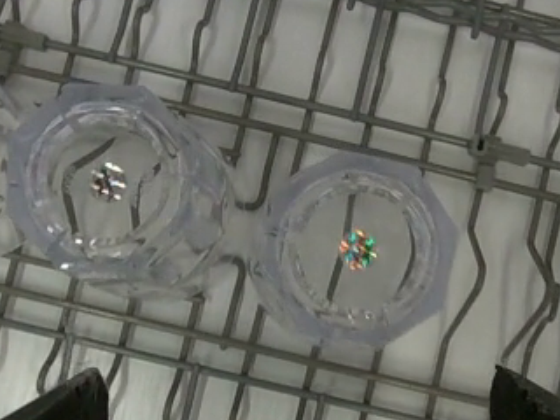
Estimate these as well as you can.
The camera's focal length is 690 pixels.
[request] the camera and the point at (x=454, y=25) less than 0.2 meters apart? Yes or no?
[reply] No
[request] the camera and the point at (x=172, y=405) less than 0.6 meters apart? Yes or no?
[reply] Yes
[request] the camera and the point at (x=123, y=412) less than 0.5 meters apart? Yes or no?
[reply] Yes
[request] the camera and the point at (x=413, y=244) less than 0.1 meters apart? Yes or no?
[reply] No
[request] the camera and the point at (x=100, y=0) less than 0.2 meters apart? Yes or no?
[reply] No
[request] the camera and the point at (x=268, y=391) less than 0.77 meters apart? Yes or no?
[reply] Yes
